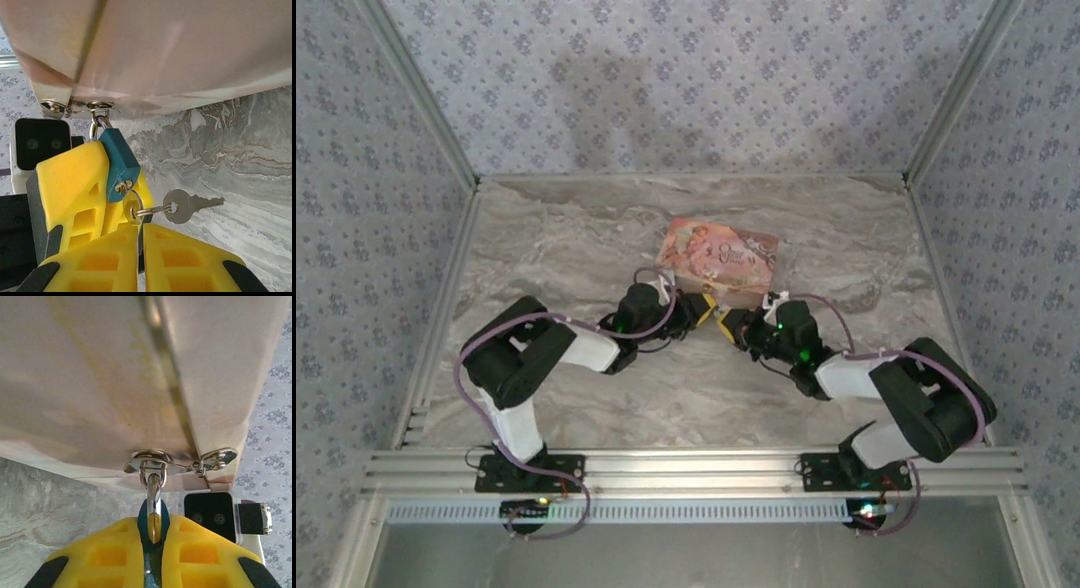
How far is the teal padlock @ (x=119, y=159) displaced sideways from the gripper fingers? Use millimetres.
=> 9 left
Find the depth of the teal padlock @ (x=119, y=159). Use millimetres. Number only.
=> 98
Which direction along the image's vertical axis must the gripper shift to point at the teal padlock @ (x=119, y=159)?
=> up
